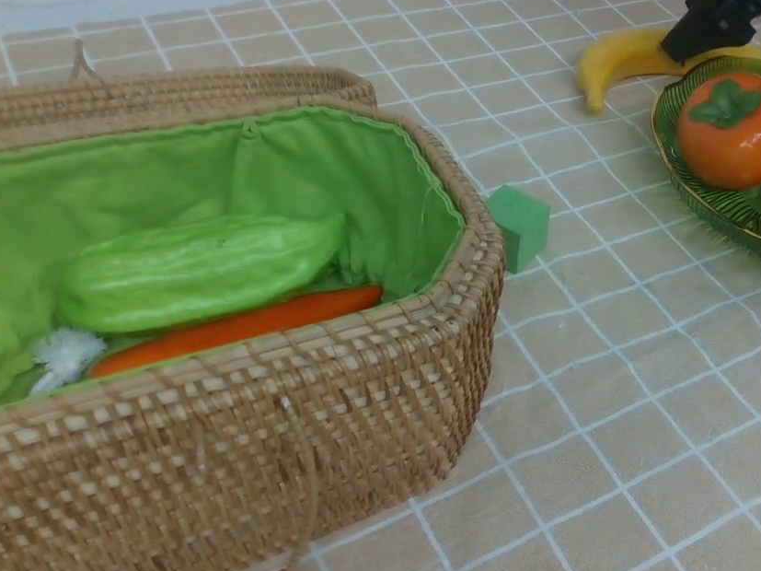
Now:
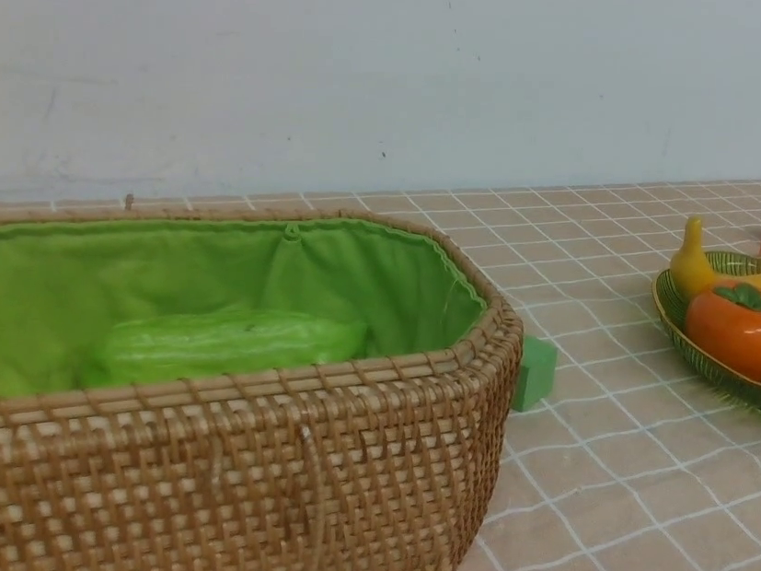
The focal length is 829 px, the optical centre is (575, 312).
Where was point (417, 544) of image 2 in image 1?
[414, 458]
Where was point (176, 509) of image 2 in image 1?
[170, 480]
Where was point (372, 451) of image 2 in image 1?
[356, 402]
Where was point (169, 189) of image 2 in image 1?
[123, 7]
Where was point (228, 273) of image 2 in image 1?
[190, 177]
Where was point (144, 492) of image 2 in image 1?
[135, 474]
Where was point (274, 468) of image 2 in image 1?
[260, 432]
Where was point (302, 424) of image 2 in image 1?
[280, 394]
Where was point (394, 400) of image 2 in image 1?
[371, 357]
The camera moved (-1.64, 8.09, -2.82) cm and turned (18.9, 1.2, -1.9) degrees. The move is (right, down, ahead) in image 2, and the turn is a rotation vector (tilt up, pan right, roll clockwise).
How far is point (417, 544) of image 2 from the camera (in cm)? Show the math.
In image 1: (414, 458)
Lens distortion: small
With the camera's turn undone = (414, 458) rotated by (-18.9, -1.2, 1.9) degrees = (364, 764)
Shift in y = 764 - 544 = 220 px
Pixels from centre = 764 - 312 = 452 px
Depth = (focal length * move down - pixels from centre * move ahead) / shift = (829 * 8.09 - 452 * (-2.82)) / 220 = (6706.61 - (-1274.64)) / 220 = 7981.25 / 220 = 36.3 cm
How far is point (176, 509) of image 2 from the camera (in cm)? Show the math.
In image 1: (170, 480)
Lens distortion: small
With the camera's turn undone = (170, 480) rotated by (-18.9, -1.2, 1.9) degrees = (81, 785)
Shift in y = 785 - 509 = 276 px
Pixels from centre = 785 - 312 = 473 px
Depth = (focal length * move down - pixels from centre * move ahead) / shift = (829 * 8.09 - 473 * (-2.82)) / 276 = (6706.61 - (-1333.86)) / 276 = 8040.47 / 276 = 29.1 cm
